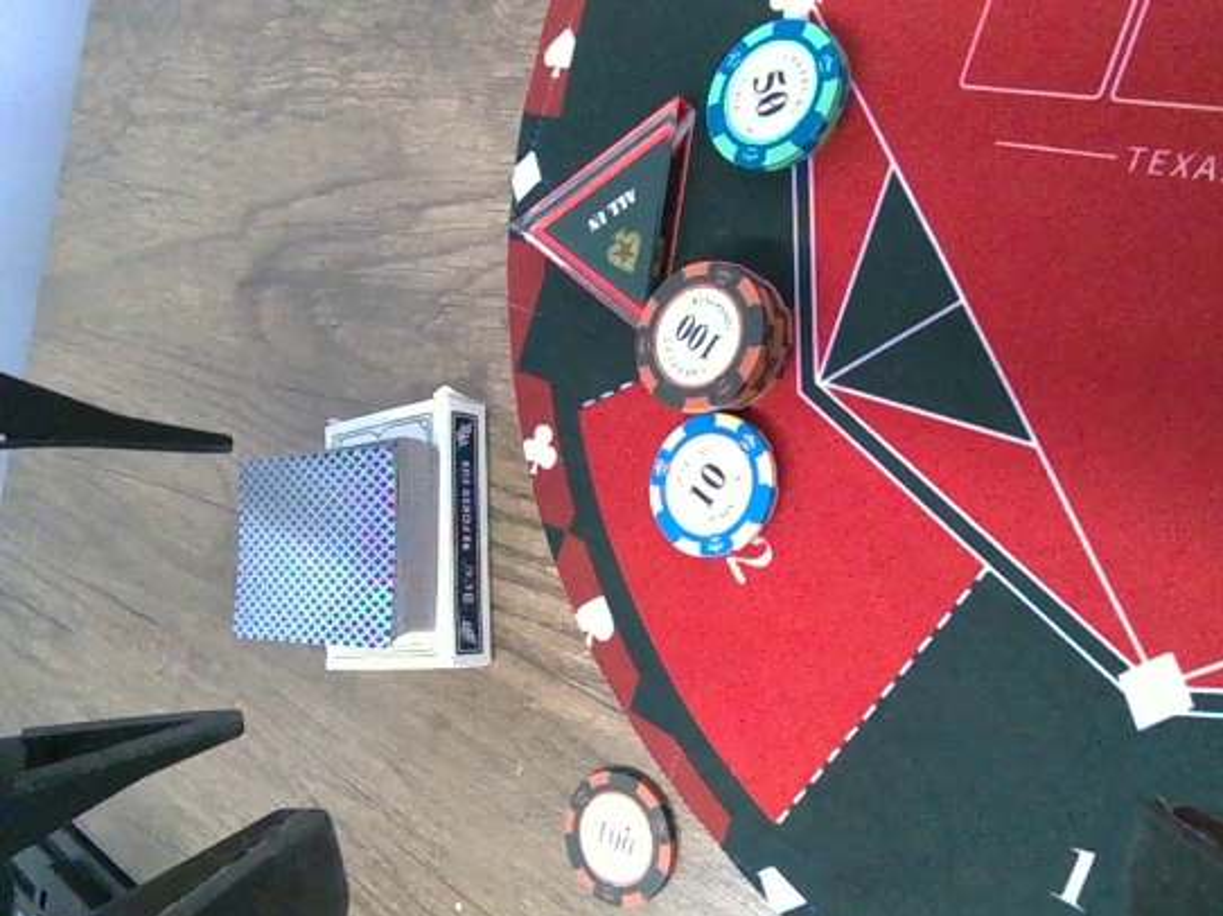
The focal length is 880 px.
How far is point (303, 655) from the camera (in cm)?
35.0
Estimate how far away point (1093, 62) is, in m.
0.202
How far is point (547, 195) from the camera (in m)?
0.291
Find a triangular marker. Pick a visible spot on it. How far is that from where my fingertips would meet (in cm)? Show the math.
Where the fingertips would meet: at (732, 859), depth ~ 9.5 cm
Triangular marker: at (603, 224), depth ~ 27.1 cm
Forward = object depth - fingertip depth = 27.1 - 9.5 = 17.6 cm
Right of the fingertips ~ -3.7 cm
Down from the fingertips ~ -13.2 cm
Distance = sqrt(forward**2 + right**2 + down**2) = sqrt(17.6**2 + (-3.7)**2 + (-13.2)**2) = 22.3 cm
